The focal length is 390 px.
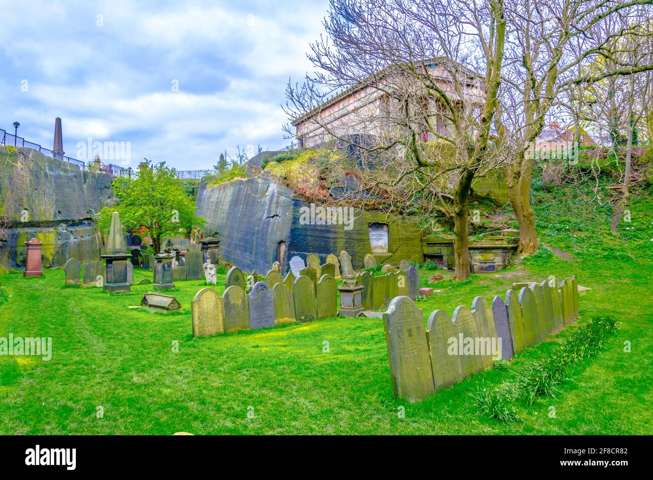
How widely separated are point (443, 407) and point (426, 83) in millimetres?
8771

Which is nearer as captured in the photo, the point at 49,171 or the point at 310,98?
the point at 310,98

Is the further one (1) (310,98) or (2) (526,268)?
(2) (526,268)

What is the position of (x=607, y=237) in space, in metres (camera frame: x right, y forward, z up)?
(11.66, 16.14, 0.11)

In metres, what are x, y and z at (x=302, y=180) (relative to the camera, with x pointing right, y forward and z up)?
(-1.24, 19.75, 3.03)

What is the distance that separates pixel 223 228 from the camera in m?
25.1

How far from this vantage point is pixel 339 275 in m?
17.8

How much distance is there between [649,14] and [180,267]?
19509 millimetres

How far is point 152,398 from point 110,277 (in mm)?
11585

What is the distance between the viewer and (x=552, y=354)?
18.9ft

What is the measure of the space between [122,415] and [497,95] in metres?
11.9

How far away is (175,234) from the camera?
24391mm

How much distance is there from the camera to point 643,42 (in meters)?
8.18

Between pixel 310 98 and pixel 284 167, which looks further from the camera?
pixel 284 167

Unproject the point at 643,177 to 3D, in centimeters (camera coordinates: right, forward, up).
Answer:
(1514, 1853, 299)

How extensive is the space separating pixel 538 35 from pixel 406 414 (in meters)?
9.93

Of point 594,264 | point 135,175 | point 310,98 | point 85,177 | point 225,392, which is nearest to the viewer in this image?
point 225,392

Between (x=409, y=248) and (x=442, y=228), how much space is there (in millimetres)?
2118

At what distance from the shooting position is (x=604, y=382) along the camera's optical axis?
4.75 metres

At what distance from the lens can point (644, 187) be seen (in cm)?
1942

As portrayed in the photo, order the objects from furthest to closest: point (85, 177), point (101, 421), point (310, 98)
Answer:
point (85, 177)
point (310, 98)
point (101, 421)

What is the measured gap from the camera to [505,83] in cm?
1163
